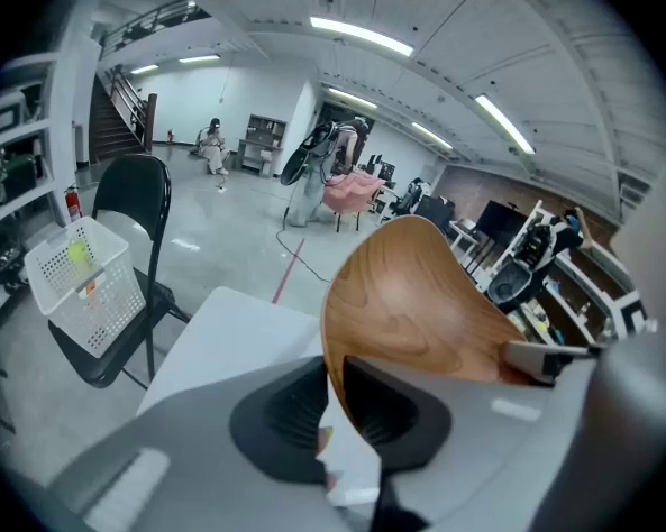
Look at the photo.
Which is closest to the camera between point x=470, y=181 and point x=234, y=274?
Point x=234, y=274.
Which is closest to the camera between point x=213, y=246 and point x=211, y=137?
Point x=213, y=246.
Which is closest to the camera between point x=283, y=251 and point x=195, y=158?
Point x=283, y=251.
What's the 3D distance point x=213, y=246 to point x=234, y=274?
About 0.38 meters.
